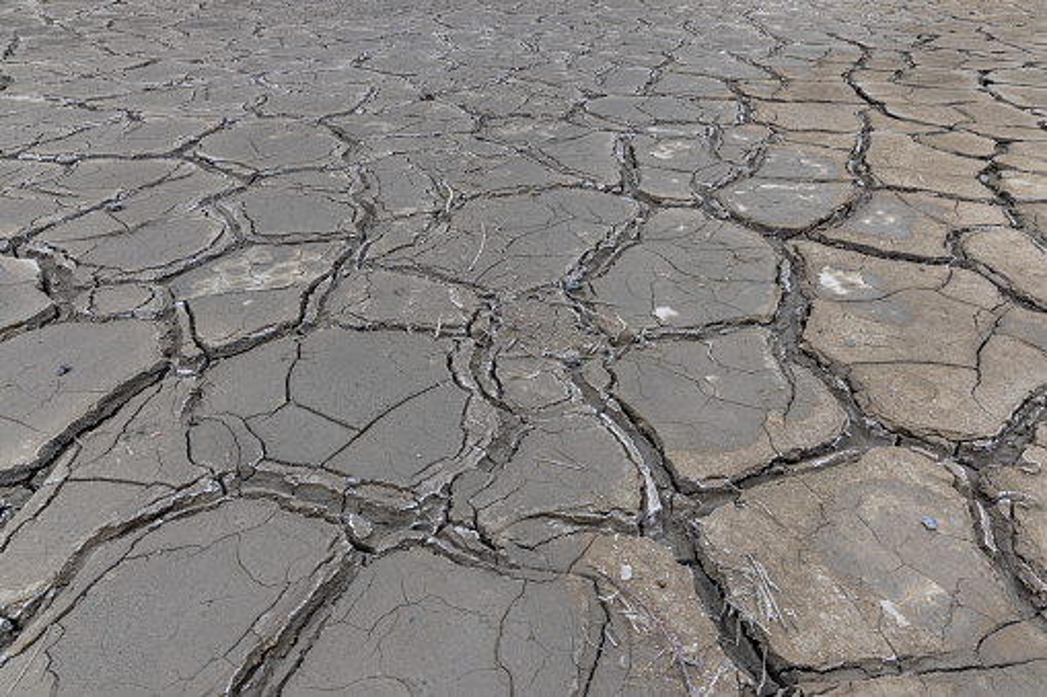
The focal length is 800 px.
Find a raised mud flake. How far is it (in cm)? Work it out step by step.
Pixel: (860, 564)
Endpoints: (700, 543), (1000, 584)
Size in pixels = √((1000 - 700)² + (584 - 543)²) = 303 px
Physical size ≈ 42.0 cm
Distance = focal length × physical size / size in pixels = 800 × 42.0 / 303 = 110.9 cm
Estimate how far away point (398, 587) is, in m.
1.076
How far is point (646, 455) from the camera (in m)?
1.297
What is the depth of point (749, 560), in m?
1.112
